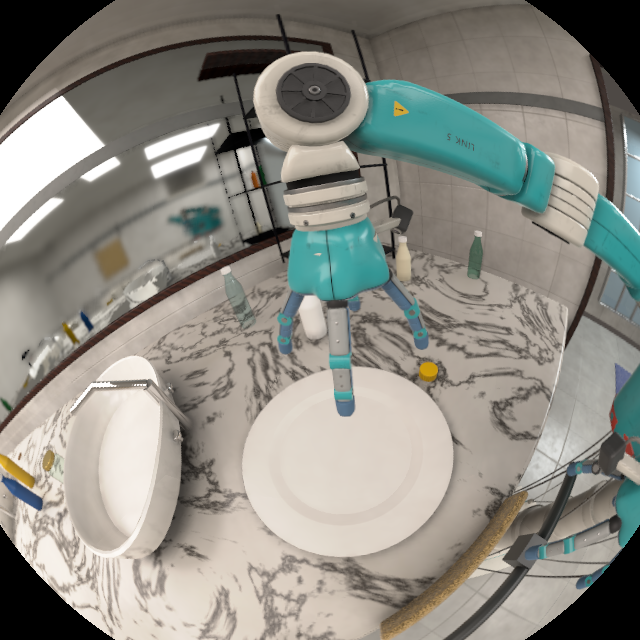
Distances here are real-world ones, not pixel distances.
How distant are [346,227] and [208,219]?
47.03 inches

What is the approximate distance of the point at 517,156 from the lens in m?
0.107

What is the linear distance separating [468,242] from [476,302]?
3.823 feet

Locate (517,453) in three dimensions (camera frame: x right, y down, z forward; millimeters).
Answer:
(402, 271, 284)

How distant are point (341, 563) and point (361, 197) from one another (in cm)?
49.4

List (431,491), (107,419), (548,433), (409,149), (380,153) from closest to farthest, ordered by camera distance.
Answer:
(409,149), (380,153), (431,491), (107,419), (548,433)

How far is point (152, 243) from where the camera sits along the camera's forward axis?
912 millimetres

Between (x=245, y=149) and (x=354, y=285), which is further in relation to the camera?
(x=245, y=149)

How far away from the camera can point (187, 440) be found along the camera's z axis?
1.550 feet

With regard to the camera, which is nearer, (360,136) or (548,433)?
(360,136)

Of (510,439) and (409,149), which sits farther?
(510,439)

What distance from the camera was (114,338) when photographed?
941 mm

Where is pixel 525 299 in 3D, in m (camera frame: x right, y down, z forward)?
(0.788, -0.079, 0.626)

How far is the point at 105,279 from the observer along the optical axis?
80.8 cm

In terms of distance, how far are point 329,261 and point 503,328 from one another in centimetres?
70.4

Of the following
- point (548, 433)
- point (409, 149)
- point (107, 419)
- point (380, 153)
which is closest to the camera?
point (409, 149)

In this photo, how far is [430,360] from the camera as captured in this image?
544 millimetres

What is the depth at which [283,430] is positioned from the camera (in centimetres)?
46.5

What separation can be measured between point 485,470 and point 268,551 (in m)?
0.431

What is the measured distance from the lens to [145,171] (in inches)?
28.58

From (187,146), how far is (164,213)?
1.232 feet

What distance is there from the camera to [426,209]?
65.19 inches

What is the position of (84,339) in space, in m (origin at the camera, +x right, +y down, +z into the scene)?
(-1.342, 0.111, 0.805)
